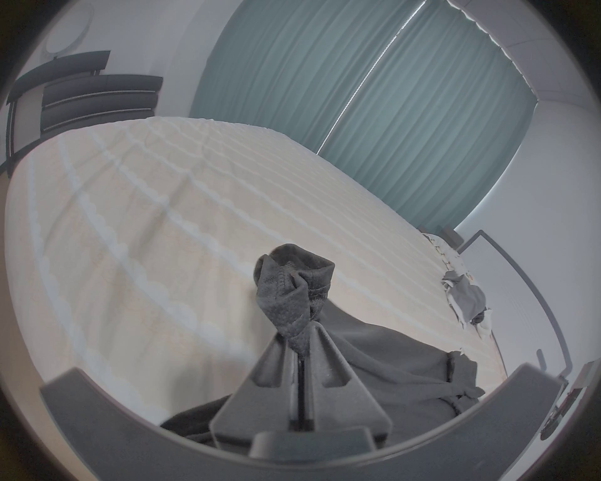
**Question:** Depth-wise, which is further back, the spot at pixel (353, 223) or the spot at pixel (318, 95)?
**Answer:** The spot at pixel (318, 95) is more distant.

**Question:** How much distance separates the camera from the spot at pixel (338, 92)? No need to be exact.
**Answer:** Around 1.08 m.

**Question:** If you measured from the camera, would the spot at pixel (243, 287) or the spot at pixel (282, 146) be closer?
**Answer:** The spot at pixel (243, 287) is closer.

